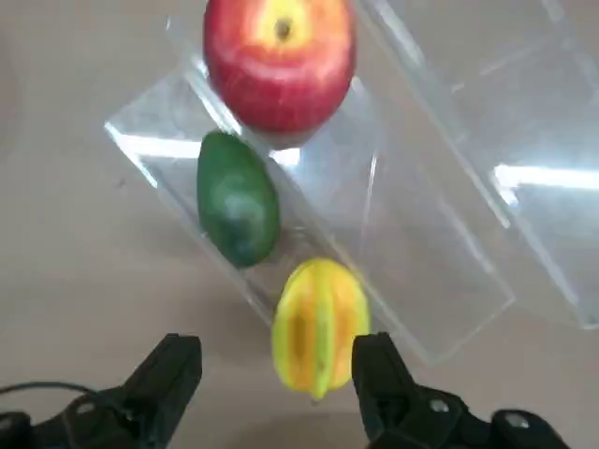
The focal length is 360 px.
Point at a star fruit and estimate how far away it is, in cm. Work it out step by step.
Position in the image: (319, 324)
Edge pixels: (294, 389), (344, 267)
Size in pixels = √((344 - 294)² + (389 - 267)²) = 132 px
Physical size ≈ 9.7 cm
Depth = focal length × physical size / size in pixels = 360 × 9.7 / 132 = 26.5 cm
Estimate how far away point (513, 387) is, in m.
0.371
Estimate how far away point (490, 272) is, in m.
0.352
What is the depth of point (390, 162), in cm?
32.8
